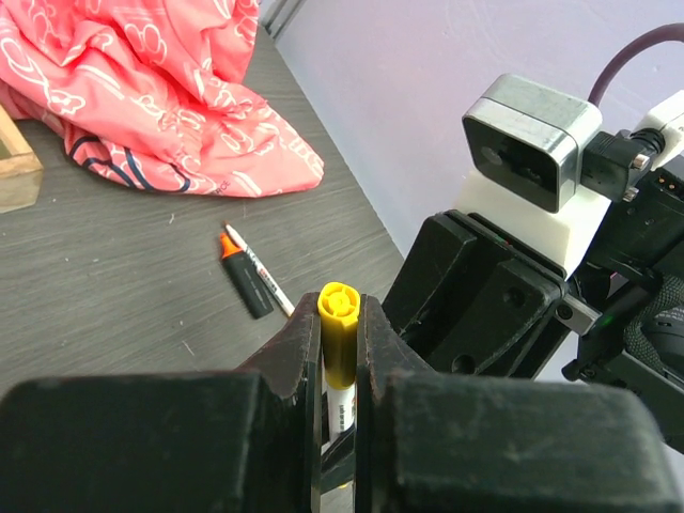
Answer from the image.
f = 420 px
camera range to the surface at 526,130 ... 0.14 meters
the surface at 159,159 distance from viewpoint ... 0.41 meters
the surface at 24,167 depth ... 0.31 meters
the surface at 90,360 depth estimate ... 0.33 meters
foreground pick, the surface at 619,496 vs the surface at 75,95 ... the surface at 619,496
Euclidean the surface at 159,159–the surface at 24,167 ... 0.12 meters
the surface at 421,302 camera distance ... 0.18 meters
